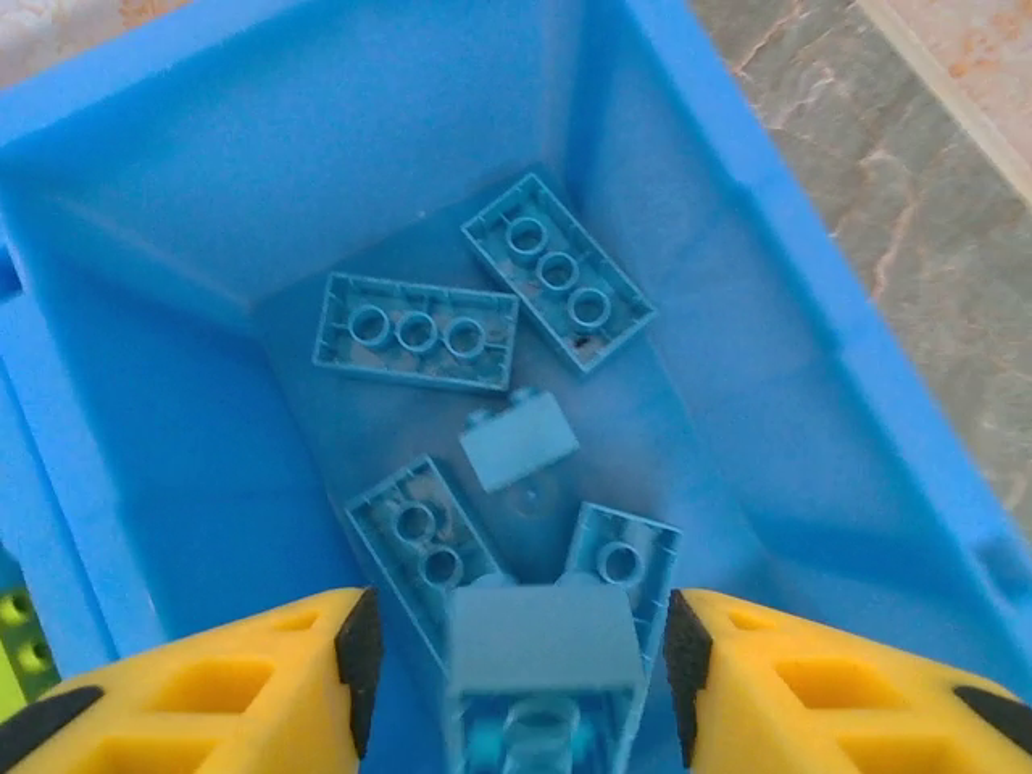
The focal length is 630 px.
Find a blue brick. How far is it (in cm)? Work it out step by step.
Location: (586, 305)
Endpoints: (525, 300), (594, 242)
Size in the image = sqrt((594 - 525)**2 + (300 - 242)**2) = 90 px
Real size ~ 3.0 cm
Depth = focal length * real size / size in the image = 630 * 3.0 / 90 = 21.0 cm
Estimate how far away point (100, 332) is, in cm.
13.5
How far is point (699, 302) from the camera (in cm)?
17.1
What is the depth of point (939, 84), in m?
0.269
